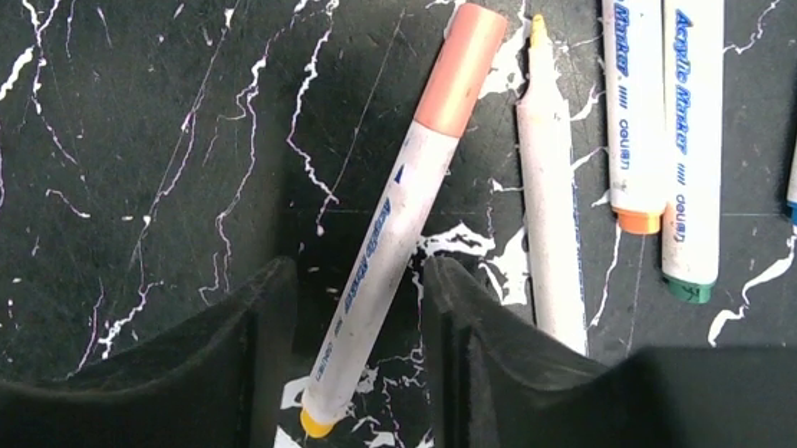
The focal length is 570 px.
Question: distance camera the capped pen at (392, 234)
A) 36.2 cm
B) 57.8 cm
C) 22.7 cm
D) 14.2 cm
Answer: D

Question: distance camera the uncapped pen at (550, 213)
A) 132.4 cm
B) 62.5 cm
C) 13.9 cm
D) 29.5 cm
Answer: C

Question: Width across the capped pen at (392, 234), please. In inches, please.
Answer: 0.5 in.

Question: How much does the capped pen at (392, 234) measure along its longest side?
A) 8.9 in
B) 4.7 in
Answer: B

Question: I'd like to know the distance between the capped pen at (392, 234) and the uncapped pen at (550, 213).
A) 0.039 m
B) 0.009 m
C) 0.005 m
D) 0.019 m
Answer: A

